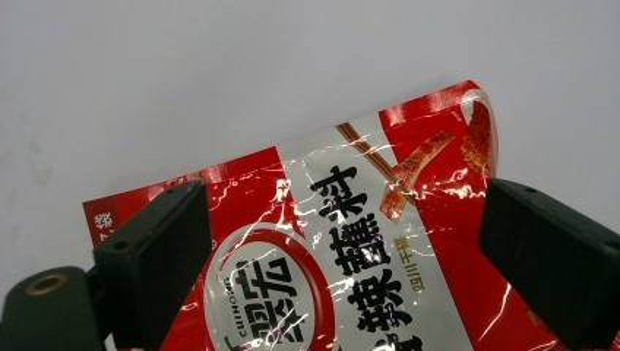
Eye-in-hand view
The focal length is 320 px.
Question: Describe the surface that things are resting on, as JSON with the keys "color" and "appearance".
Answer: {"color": "light grey", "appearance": "plain and smooth"}

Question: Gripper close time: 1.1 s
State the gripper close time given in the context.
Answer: 1.1 s

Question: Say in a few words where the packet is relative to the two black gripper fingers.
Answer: Between the gripper fingers

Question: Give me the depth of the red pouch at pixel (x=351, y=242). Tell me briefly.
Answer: About 162mm.

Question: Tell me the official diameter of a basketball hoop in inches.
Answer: 18 inches

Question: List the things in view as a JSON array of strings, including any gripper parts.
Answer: ["red and white food packet", "left black gripper finger", "right black gripper finger"]

